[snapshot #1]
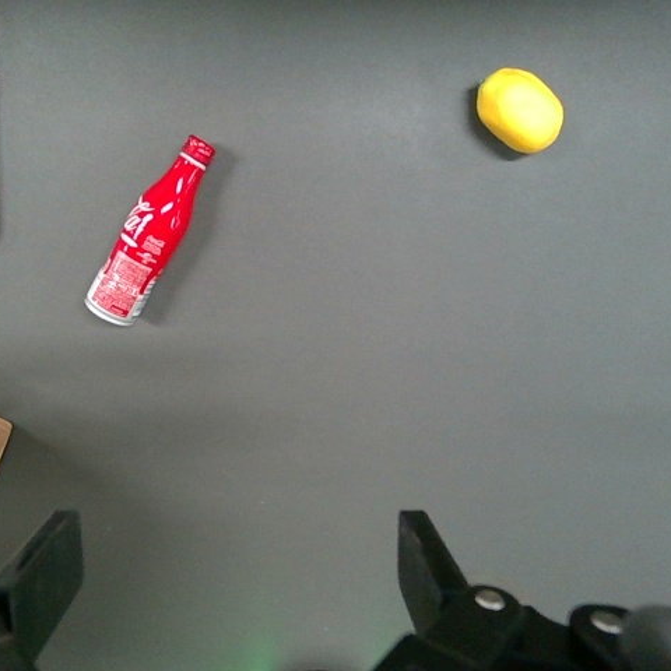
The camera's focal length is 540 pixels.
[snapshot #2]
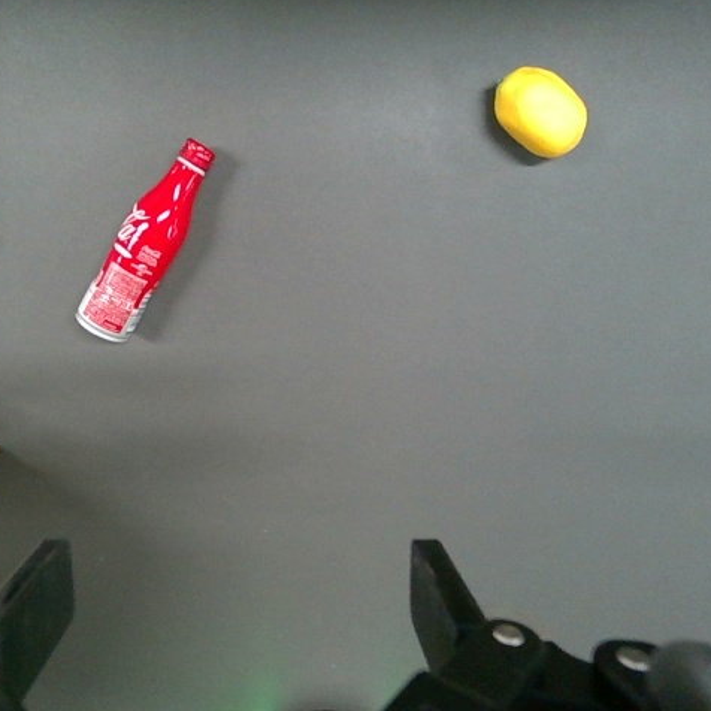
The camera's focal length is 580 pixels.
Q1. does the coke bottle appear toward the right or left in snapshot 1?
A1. left

